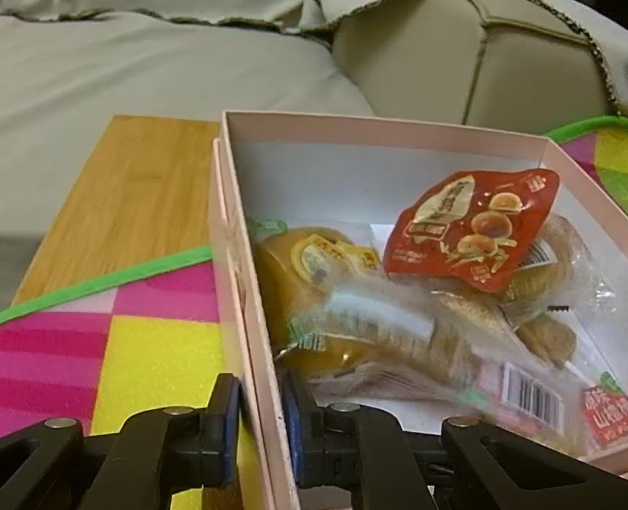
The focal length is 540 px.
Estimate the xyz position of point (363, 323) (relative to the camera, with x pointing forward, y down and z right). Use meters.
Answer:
(0.168, 0.022, 0.016)

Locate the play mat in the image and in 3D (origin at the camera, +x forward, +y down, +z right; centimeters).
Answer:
(139, 342), at (20.3, 3.6, -7.1)

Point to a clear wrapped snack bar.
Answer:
[398, 326]

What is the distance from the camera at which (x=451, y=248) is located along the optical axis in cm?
21.0

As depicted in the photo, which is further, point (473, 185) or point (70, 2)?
point (70, 2)

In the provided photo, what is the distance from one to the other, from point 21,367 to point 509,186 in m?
0.21

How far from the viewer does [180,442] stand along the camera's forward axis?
93 millimetres

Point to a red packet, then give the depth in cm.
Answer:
(470, 229), 21.1 cm

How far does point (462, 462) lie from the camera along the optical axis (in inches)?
3.12

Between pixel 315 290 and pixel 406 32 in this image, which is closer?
pixel 315 290

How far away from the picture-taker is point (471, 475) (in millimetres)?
75

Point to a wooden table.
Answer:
(139, 182)

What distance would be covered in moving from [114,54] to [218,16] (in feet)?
0.88

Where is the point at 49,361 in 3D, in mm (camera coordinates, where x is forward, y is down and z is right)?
(187, 44, -105)

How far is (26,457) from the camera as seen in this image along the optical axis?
0.07m

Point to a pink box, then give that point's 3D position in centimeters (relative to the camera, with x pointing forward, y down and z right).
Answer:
[384,130], at (22.5, -5.5, 3.2)

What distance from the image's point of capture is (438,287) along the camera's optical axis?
0.689 feet

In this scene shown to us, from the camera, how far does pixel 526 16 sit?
14.14 inches

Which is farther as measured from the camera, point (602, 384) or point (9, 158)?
point (9, 158)

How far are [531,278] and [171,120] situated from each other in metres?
0.27

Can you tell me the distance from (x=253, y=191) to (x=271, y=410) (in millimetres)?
136

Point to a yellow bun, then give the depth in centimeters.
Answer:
[304, 254], 19.0 centimeters

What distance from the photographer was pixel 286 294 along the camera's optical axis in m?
0.19
